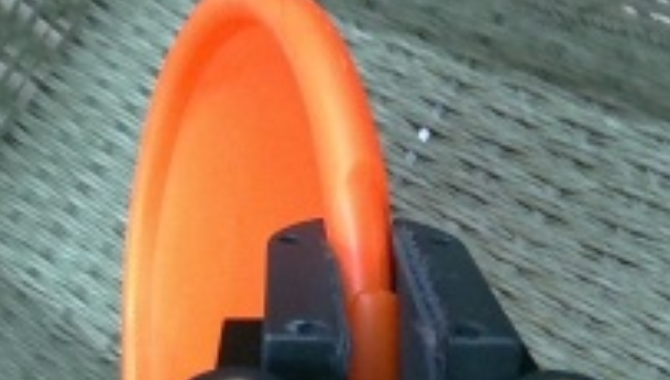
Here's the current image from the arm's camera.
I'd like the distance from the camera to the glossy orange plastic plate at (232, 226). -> 8.2 inches
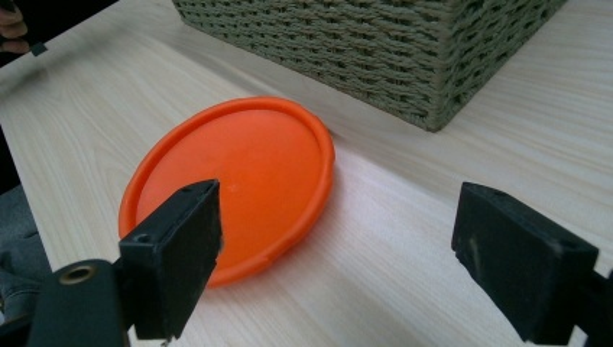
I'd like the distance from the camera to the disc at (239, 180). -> 8.7 inches
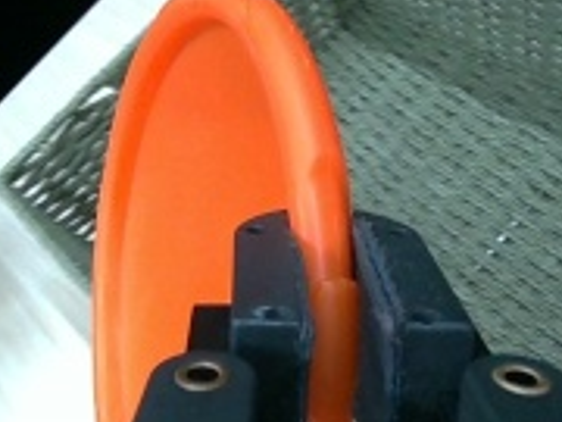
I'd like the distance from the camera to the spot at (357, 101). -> 17.2 inches
